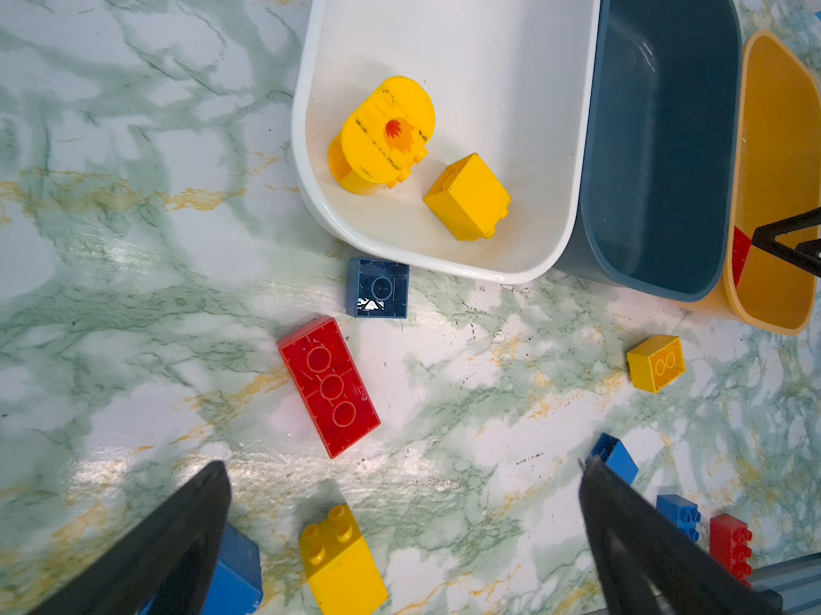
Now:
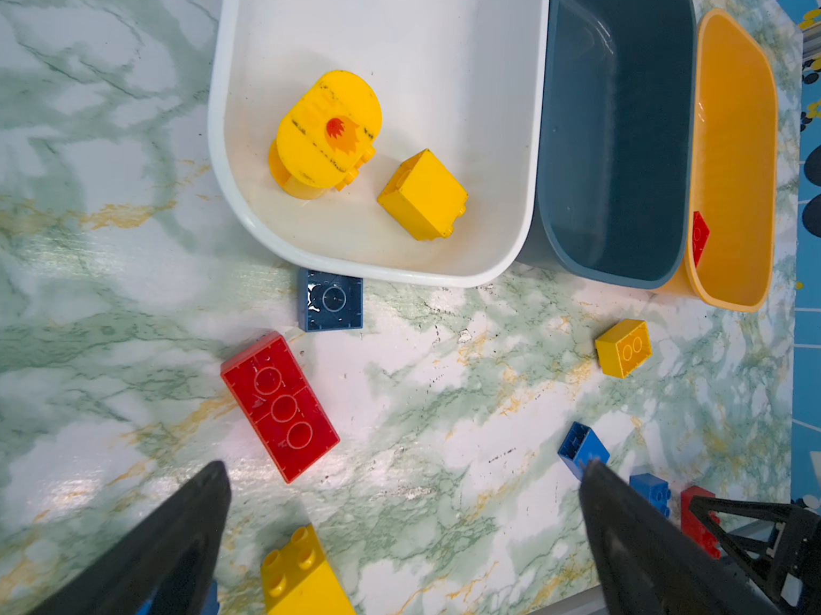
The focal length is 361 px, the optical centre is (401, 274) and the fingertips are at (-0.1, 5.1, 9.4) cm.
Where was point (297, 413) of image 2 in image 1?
[343, 393]
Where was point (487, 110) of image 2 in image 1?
[533, 120]
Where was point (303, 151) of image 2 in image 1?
[364, 148]
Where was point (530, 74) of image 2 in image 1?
[578, 84]
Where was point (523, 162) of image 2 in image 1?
[568, 168]
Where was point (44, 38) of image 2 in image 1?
[146, 39]
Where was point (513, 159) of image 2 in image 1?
[557, 165]
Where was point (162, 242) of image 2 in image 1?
[232, 225]
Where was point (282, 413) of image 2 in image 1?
[330, 391]
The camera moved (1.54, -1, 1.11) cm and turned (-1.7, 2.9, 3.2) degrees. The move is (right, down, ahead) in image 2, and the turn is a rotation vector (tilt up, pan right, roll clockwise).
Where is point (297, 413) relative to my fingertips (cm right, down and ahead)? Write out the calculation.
Match in image 1: (343, 393)
Lens distortion: small
Without the rotation = (343, 393) rotated by (1.7, -2.9, -3.2) degrees = (331, 386)
Disparity in x = 331 − 297 = 34 px
Pixels from centre = 331 − 401 = -70 px
Depth = (focal length × move right − pixels from centre × move ahead) ÷ disparity = (361 × 1.54 − (-70) × 1.11) ÷ 34 = (555.94 − (-77.7)) ÷ 34 = 633.64 ÷ 34 = 18.6 cm
Right of the camera ≈ -5.4 cm
Down from the camera ≈ 6.8 cm
From the fingertips = (right, down, depth) − fingertips = (-5.4, 6.8, 18.6) − (-0.1, 5.1, 9.4) = (-5.3, 1.7, 9.2) cm
Would the fingertips close on that exact spot? no
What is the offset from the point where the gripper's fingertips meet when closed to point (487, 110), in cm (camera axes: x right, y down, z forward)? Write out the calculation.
Match in image 1: (533, 120)
Lens distortion: small, but non-square pixels can throw off triangulation
Depth by eye ≈ 24.0 cm
Right of the camera ≈ 5.6 cm
Down from the camera ≈ -10.1 cm
From the fingertips = (right, down, depth) − fingertips = (5.6, -10.1, 24.0) − (-0.1, 5.1, 9.4) = (5.7, -15.2, 14.6) cm
Would the fingertips close on that exact spot? no
